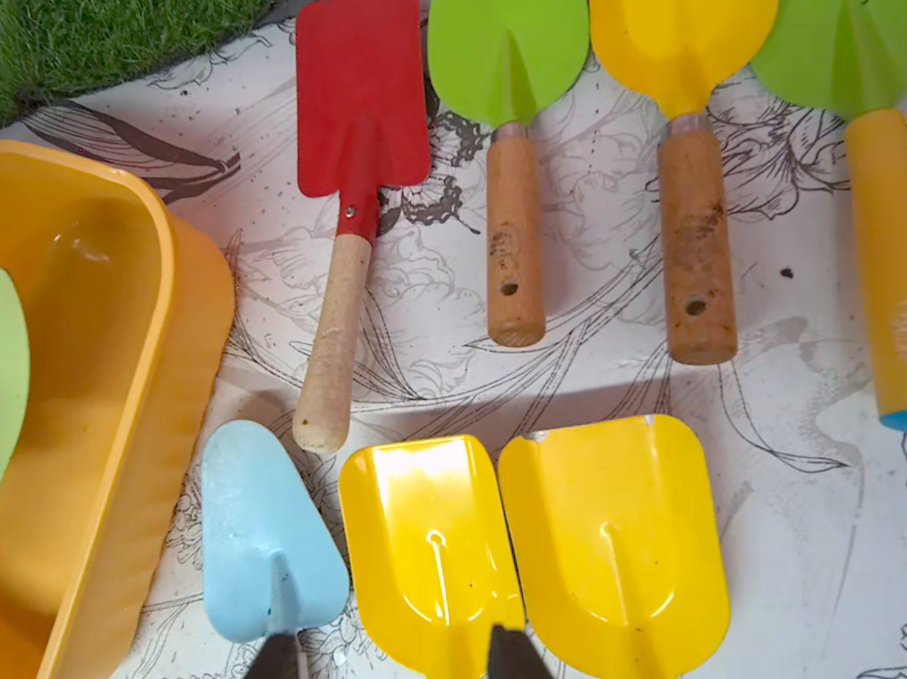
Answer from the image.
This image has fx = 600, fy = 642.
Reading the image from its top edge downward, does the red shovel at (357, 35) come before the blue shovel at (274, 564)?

Yes

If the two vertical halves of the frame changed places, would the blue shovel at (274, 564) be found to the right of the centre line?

Yes

